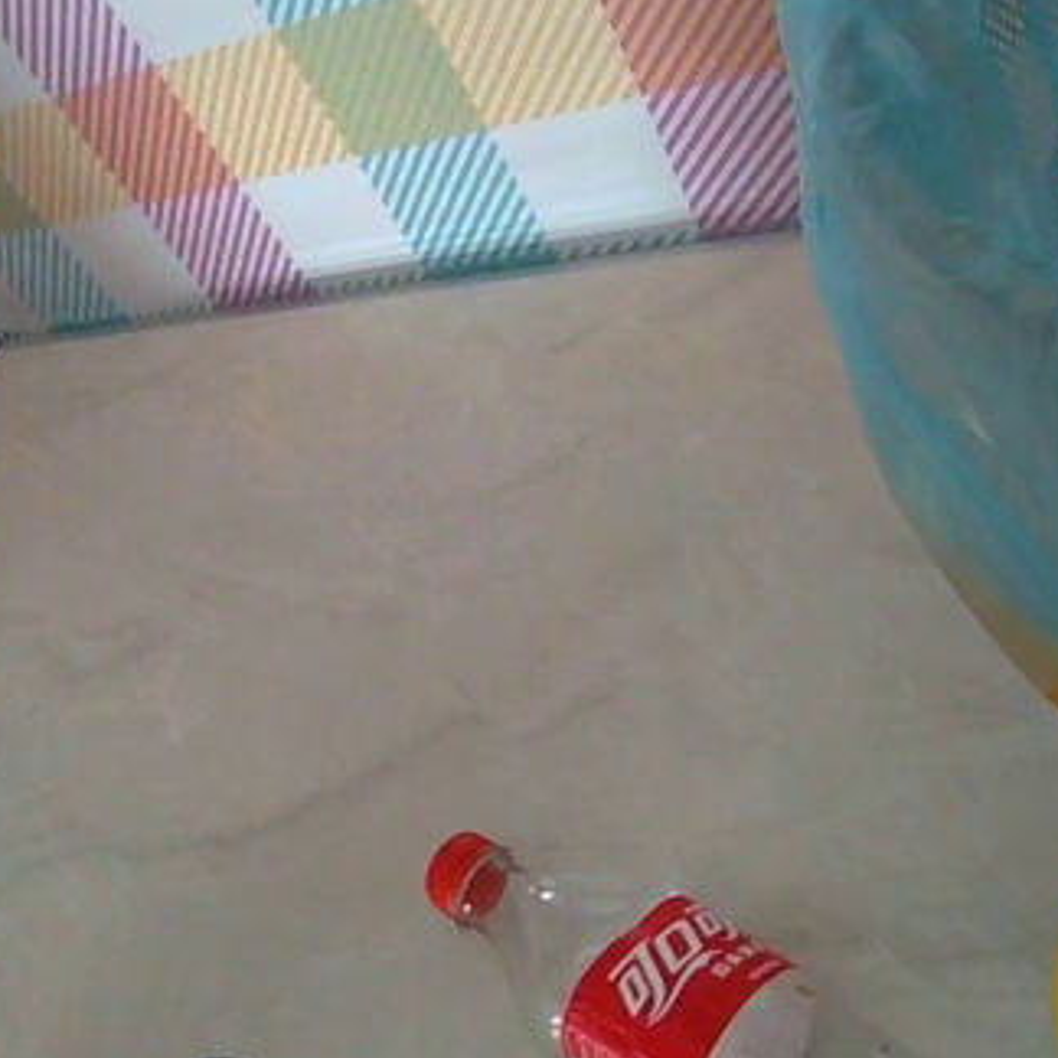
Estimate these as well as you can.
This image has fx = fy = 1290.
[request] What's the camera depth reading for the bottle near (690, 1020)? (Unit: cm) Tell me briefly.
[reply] 36.1cm or so.
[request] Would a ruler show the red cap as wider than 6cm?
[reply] No
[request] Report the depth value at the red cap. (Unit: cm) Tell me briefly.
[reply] I'd say 44.6cm.
